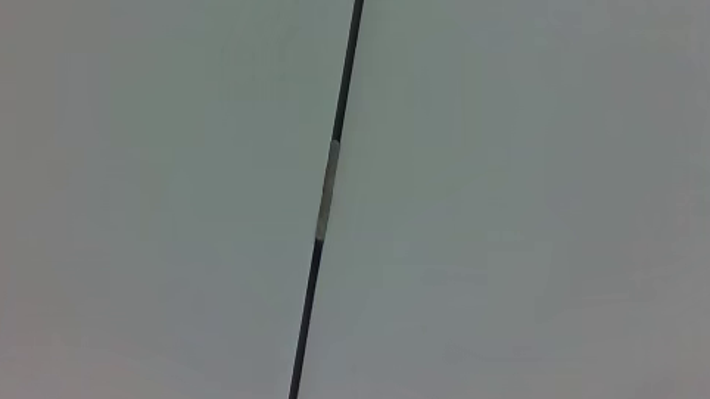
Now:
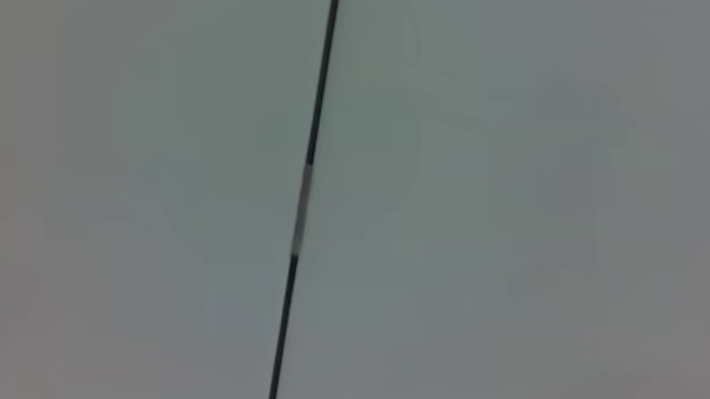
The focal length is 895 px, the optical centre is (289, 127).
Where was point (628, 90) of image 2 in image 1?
[690, 64]
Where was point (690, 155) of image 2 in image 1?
out of view
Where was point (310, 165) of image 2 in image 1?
[336, 142]
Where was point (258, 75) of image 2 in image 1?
[280, 46]
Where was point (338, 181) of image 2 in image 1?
[366, 162]
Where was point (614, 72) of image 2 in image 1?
[675, 44]
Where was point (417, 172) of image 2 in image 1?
[454, 153]
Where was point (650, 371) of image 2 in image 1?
[707, 373]
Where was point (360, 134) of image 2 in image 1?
[391, 111]
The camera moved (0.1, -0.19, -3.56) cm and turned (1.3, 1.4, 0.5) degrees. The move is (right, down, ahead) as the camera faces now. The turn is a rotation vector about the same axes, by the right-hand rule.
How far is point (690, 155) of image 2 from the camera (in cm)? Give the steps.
In image 1: out of view, so can't triangulate
Depth ~ 42.3 cm
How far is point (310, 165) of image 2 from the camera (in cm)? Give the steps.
In image 1: (336, 142)
Lens distortion: small
Without the rotation = (336, 142) rotated by (-1.3, -1.4, -0.5) degrees = (314, 162)
Shift in x = 314 - 310 = 4 px, too small to triangulate
Depth ~ 42.9 cm
